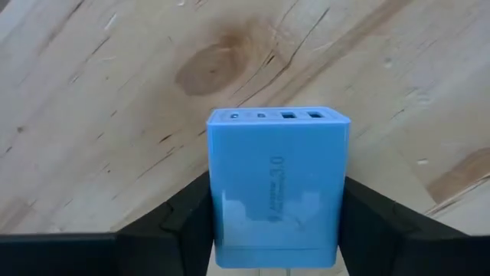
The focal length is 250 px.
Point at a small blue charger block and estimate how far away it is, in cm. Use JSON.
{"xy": [278, 146], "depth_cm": 7.8}
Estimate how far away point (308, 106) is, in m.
0.10
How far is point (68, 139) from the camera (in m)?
0.11
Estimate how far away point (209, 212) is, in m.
0.08
